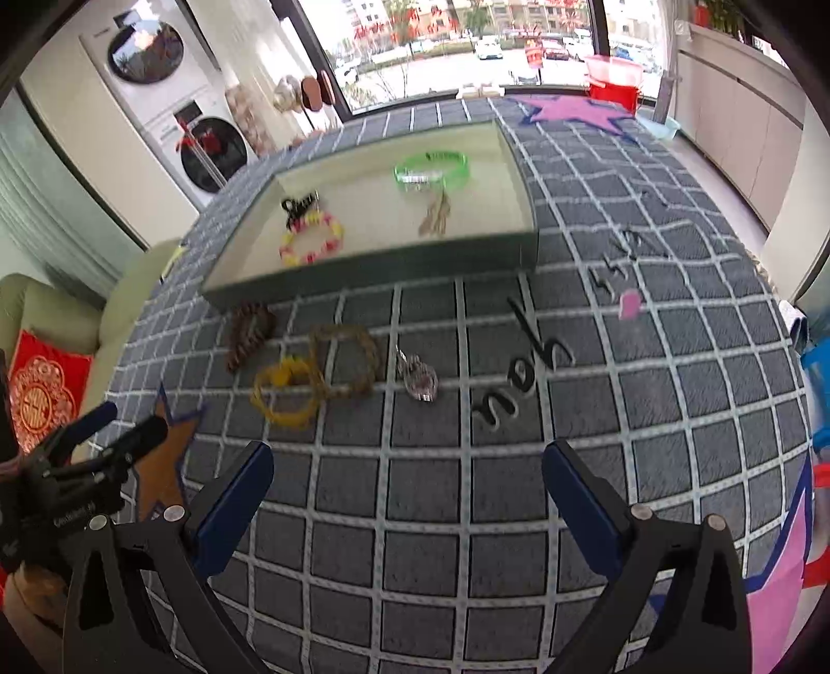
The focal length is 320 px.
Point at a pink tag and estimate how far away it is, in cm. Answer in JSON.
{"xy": [630, 304], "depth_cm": 16.4}
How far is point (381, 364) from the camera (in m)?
0.194
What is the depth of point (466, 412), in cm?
16.4
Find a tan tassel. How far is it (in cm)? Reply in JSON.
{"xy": [436, 218], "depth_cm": 24.5}
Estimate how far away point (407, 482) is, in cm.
15.5
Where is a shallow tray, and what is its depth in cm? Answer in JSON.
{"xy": [362, 264], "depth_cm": 20.8}
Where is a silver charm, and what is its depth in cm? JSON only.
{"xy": [417, 375], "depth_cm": 18.3}
